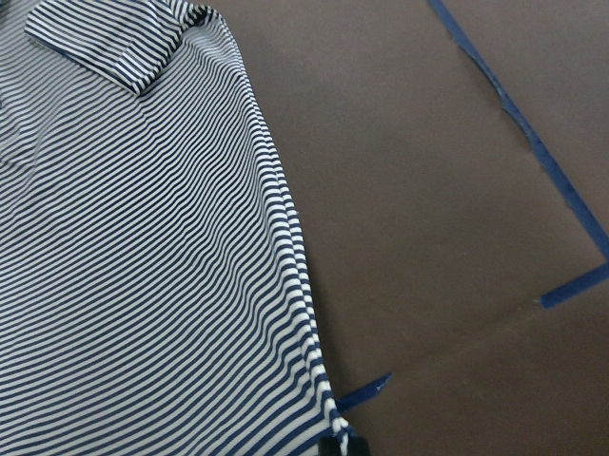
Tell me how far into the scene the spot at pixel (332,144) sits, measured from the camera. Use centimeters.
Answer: 36.8
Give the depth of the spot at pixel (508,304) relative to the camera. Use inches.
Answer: 12.6
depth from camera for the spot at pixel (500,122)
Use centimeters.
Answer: 34.4
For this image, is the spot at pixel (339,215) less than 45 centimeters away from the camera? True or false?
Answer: True.
